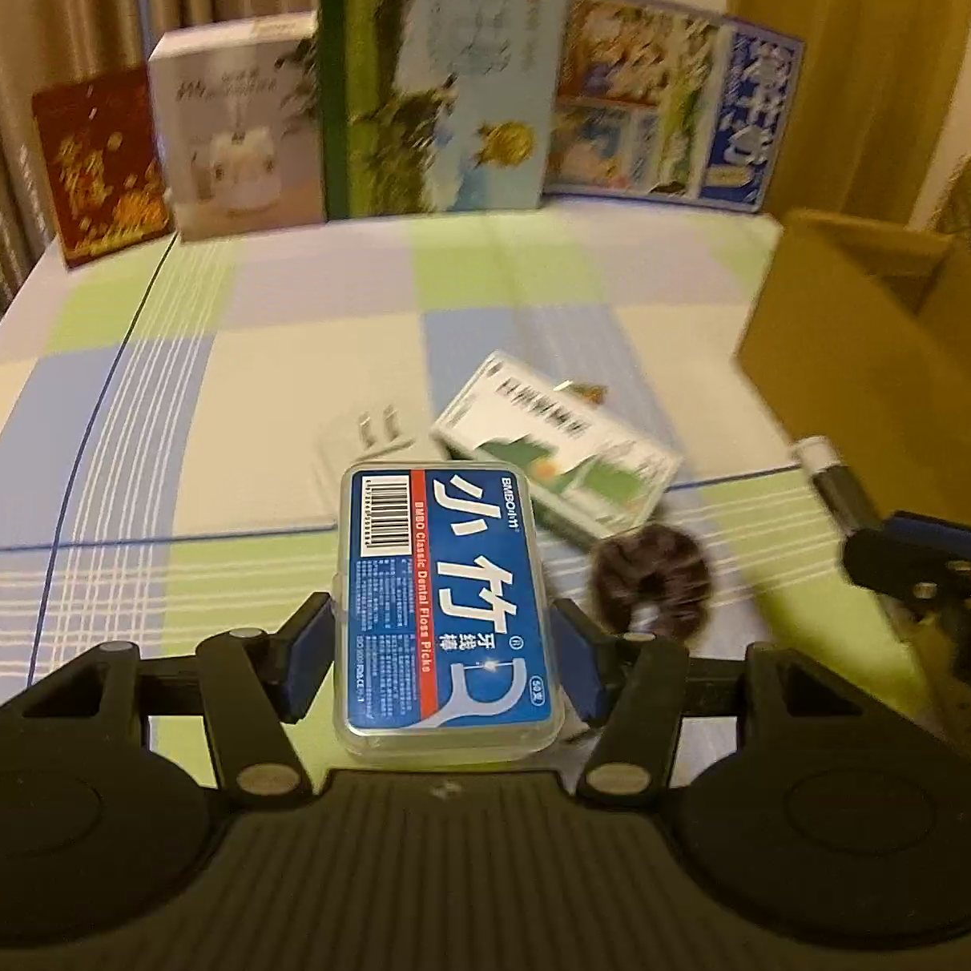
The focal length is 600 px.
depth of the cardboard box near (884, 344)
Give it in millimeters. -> 245 mm or so.
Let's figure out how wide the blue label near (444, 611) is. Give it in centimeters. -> That'd be about 4.5 cm.
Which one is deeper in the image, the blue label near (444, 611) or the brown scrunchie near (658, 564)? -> It's the brown scrunchie.
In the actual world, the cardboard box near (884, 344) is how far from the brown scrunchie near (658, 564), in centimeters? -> Roughly 17.4 cm.
